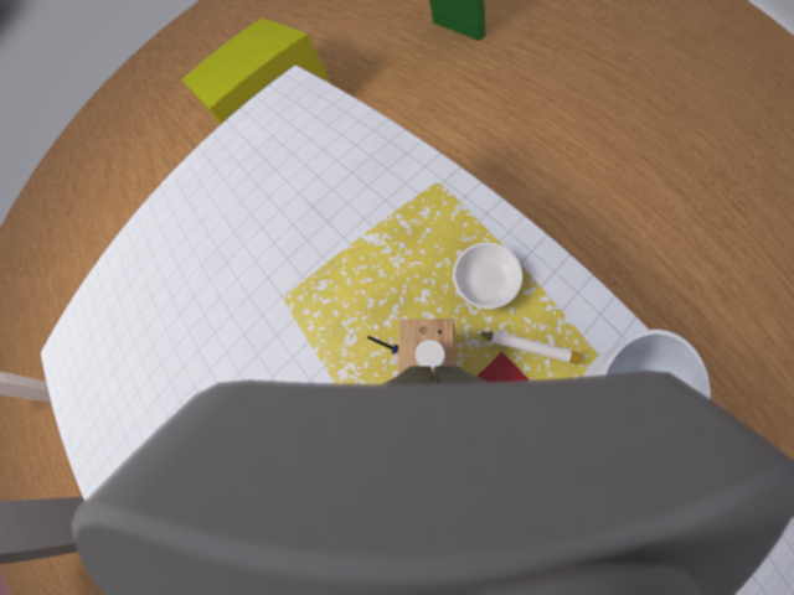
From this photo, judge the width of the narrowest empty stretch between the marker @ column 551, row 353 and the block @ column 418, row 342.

0.025 m.

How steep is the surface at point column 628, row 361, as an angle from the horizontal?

0 degrees.

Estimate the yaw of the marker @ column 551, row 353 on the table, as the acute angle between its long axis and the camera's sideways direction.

18 degrees.

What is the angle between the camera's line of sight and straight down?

20 degrees.

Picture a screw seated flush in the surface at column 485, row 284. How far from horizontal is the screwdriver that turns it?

90 degrees.

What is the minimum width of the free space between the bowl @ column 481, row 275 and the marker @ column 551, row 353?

0.026 m.

